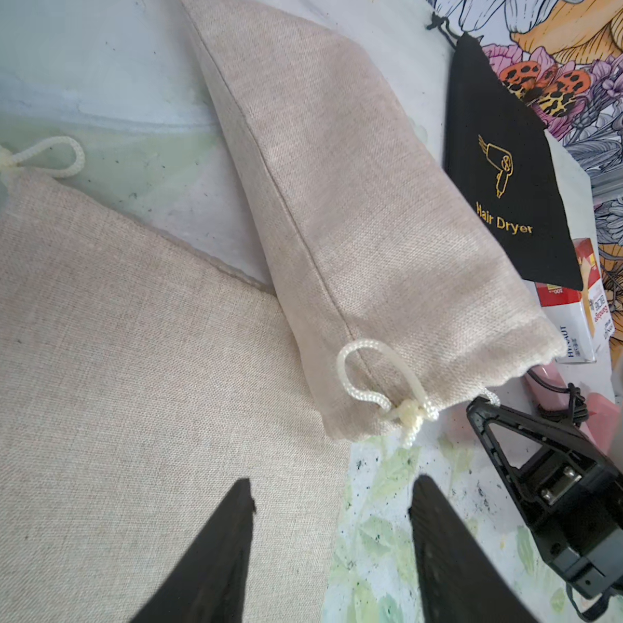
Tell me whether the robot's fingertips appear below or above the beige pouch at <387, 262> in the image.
below
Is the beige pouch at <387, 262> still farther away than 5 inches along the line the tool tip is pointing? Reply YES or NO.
NO
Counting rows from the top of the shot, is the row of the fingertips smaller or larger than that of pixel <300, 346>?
larger
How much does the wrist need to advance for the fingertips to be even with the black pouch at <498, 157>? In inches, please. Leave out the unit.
15.6
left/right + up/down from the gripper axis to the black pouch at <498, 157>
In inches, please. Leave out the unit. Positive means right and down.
[+7.8, -1.7]
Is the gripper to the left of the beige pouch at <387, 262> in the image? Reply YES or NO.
YES
